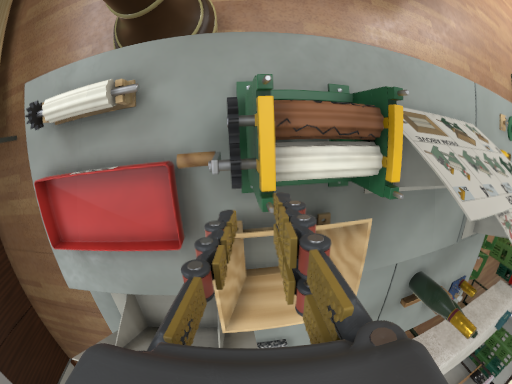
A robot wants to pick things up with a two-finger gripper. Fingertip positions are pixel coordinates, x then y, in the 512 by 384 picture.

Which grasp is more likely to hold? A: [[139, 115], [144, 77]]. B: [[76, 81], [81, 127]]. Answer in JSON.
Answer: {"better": "B", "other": "off_balance"}

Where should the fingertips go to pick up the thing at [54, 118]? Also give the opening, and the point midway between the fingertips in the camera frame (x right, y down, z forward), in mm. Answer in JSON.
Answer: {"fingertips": [[84, 84], [86, 119]], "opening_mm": 65, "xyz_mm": [-299, -157, 299]}

